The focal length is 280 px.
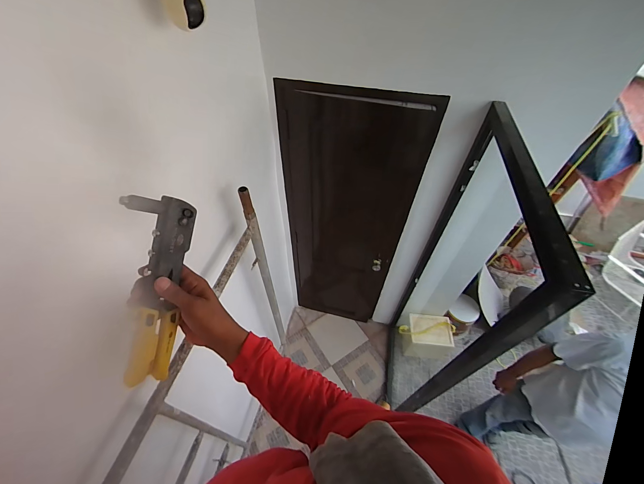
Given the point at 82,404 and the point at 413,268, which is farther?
the point at 413,268

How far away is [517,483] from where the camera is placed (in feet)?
6.521

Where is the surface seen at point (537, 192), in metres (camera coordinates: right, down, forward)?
(0.563, -0.130, 0.733)

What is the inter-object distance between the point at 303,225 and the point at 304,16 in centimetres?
114.1

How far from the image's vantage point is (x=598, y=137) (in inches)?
67.06

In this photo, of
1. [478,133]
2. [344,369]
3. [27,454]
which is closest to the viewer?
[27,454]

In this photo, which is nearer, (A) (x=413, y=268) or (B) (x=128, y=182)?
(B) (x=128, y=182)

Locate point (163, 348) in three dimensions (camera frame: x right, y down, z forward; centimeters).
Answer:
(-22.0, 14.8, 38.9)

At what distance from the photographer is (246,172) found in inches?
64.39

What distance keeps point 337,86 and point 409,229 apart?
0.924m

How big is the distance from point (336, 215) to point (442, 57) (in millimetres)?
1361

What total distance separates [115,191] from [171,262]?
0.472 meters

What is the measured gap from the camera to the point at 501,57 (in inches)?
39.33

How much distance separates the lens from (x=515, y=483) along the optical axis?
1.978 metres

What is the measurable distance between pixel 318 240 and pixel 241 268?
124.8 cm

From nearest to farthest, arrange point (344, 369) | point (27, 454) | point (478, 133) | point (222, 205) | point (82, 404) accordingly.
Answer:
point (27, 454)
point (82, 404)
point (222, 205)
point (478, 133)
point (344, 369)

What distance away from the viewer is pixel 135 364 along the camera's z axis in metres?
0.367

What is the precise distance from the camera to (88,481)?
656 mm

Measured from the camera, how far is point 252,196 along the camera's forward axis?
5.728 feet

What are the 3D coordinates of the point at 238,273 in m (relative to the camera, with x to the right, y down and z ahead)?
(-0.406, 0.155, 1.367)

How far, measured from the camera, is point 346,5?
3.497 ft

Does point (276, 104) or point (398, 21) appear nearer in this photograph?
point (398, 21)

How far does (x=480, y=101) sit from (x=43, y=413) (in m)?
1.609
